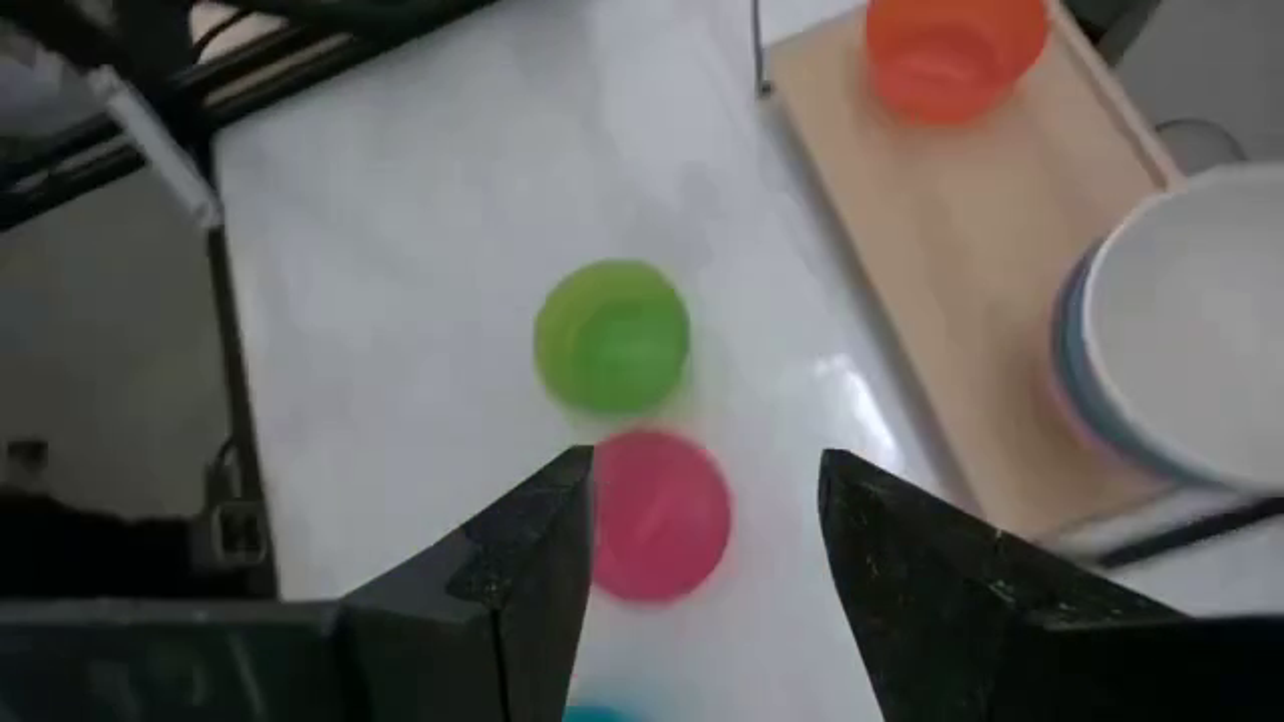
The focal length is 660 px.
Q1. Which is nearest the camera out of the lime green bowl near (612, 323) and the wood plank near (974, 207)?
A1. wood plank

